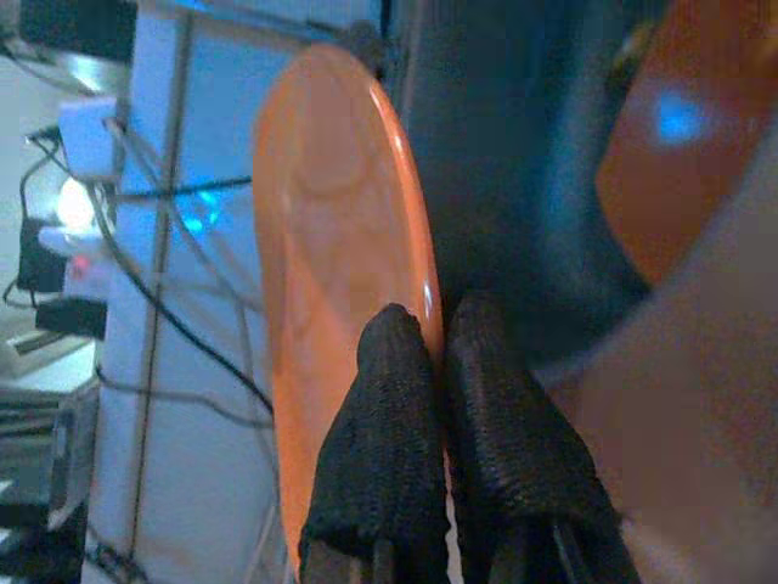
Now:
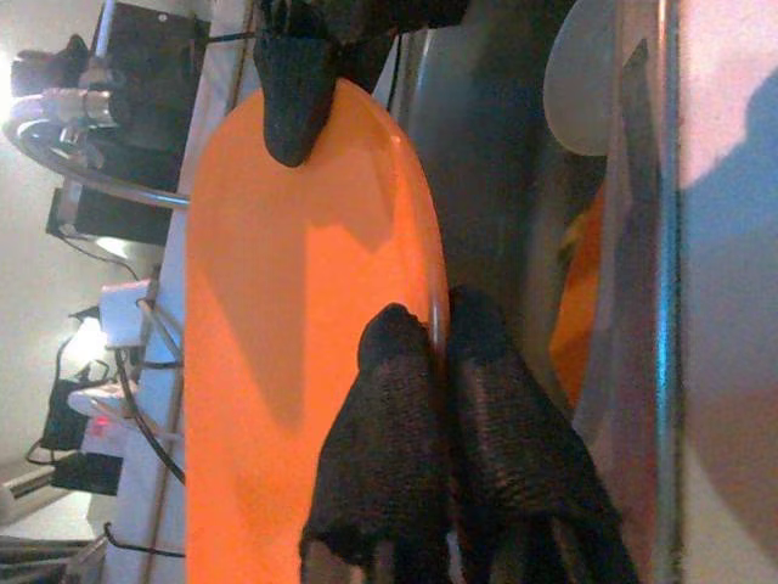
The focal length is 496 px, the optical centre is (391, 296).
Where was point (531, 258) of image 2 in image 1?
[573, 84]
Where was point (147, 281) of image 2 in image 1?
[114, 99]
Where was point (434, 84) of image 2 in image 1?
out of view
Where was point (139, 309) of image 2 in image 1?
[107, 131]
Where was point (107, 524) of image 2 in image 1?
[98, 367]
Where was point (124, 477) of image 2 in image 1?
[111, 320]
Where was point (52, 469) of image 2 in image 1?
[35, 312]
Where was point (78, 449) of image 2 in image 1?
[59, 292]
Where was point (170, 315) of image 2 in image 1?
[147, 143]
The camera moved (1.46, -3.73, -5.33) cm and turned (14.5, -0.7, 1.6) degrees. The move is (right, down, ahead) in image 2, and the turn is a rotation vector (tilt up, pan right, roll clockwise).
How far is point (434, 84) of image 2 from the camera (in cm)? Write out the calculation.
Match in image 1: out of view, so can't triangulate
Depth ≈ 50.7 cm
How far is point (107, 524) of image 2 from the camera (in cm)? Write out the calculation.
Match in image 1: (98, 367)
Lens distortion: small
With the camera's turn undone = (98, 367) rotated by (-14.5, 0.7, -1.6) degrees = (89, 511)
Parallax in x = 89 - 107 = -18 px
Pixels from centre = 89 - 391 = -302 px
Depth = (focal length * move right - pixels from centre * move ahead) / parallax = (496 * 1.46 - (-302) * (-5.33)) / (-18) = (724.16 - 1609.66) / (-18) = -885.5 / (-18) = 49.2 cm
